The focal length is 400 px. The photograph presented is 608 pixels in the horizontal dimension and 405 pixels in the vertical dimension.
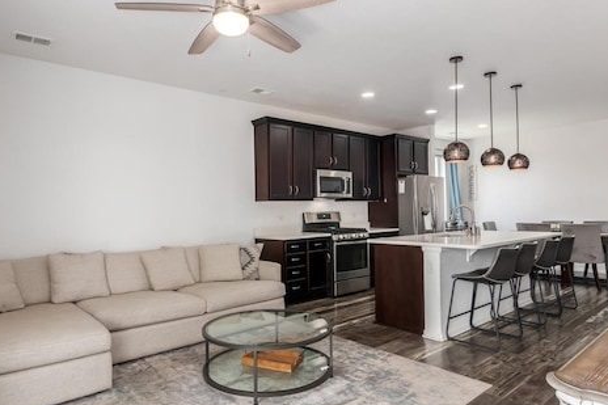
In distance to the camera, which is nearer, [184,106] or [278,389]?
[278,389]

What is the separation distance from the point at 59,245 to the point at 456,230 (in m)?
5.07

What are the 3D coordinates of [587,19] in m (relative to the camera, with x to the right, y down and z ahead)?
(2.25, -1.45, 3.32)

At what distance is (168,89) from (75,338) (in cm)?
310

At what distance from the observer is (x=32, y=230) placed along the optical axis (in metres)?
3.66

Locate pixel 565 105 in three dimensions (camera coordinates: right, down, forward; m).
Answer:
(3.93, -1.45, 6.25)

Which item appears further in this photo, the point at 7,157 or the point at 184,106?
the point at 184,106

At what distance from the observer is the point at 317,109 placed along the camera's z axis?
6022 mm

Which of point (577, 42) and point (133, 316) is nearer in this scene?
point (133, 316)

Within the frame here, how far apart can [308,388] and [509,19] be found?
10.5 feet

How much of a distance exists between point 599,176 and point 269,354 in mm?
7407

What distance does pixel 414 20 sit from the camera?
126 inches

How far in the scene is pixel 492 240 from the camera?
166 inches

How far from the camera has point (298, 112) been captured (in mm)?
6094

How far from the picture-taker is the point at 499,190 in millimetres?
8875

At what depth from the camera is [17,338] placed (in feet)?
7.86

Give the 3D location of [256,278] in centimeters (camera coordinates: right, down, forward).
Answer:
(-57, 89, 456)

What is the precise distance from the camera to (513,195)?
867 cm

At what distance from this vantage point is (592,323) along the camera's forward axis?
173 inches

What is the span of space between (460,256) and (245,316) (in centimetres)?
238

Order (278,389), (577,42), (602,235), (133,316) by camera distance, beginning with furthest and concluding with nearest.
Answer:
(602,235)
(577,42)
(133,316)
(278,389)

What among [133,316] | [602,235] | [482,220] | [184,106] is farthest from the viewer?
[482,220]

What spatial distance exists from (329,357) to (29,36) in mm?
3630
